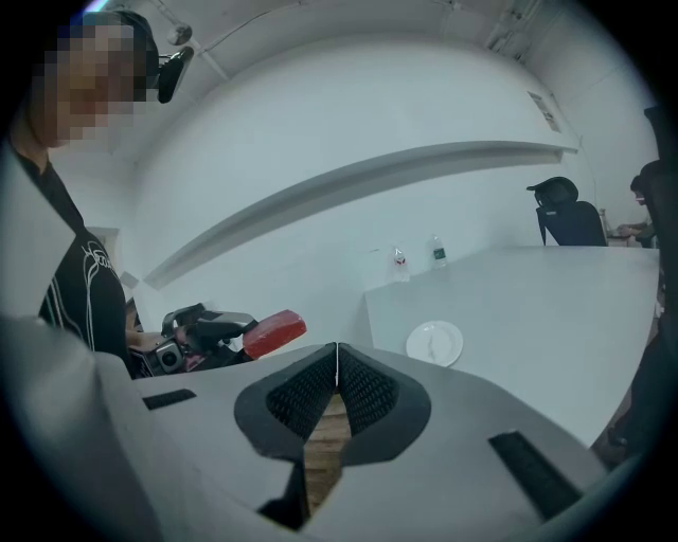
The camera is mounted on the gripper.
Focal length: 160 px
Question: What distance is pixel (x=356, y=317) from the camera at? Tell me briefly.
Answer: 101.9 centimeters, roughly.

Question: Can you tell if pixel (x=348, y=309) is more than 180 centimeters away from the camera?
Answer: No

Question: Answer this for the image: pixel (x=416, y=281) closer to the camera than pixel (x=321, y=299)?
Answer: Yes

Question: Camera distance of pixel (x=202, y=195)? Tell me briefly.
Answer: Looks like 86.8 centimeters.

Question: Say how far pixel (x=202, y=195) is from pixel (x=356, y=317). Tell me briefly.
Answer: About 136.9 centimeters apart.

Question: How far back from the lens is pixel (x=476, y=172)? Tell me briefly.
Answer: Looks like 86.6 centimeters.

Question: Give me the range from the camera to pixel (x=343, y=309). Tell me briefly.
Answer: 101.9 centimeters or so.

